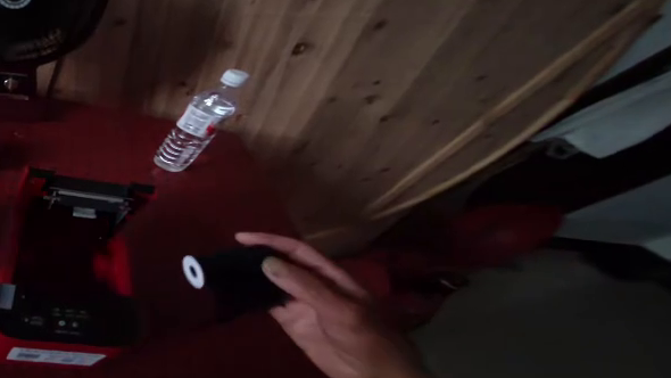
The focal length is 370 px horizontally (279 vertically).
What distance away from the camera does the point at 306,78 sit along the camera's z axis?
107.3 cm

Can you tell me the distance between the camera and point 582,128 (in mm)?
2009

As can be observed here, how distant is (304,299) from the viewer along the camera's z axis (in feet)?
0.927

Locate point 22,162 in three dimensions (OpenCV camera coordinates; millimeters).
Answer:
(-390, -50, 422)

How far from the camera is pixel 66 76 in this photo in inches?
27.46

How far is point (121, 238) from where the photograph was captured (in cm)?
33.8

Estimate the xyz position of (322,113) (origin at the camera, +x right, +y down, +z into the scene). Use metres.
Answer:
(-0.014, -0.269, 1.194)

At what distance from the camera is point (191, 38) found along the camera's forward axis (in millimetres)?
809

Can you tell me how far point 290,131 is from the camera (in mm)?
1178

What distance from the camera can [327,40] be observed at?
3.343 feet

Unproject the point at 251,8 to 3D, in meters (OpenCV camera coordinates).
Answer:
(-0.131, -0.507, 0.847)

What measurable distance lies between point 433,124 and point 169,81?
829 mm

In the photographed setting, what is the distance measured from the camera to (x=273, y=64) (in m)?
0.989
